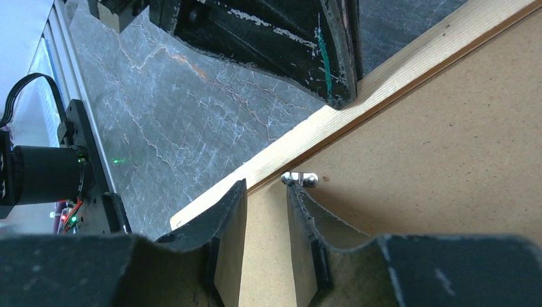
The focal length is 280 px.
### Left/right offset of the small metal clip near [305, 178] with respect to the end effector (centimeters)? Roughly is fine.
2 cm right.

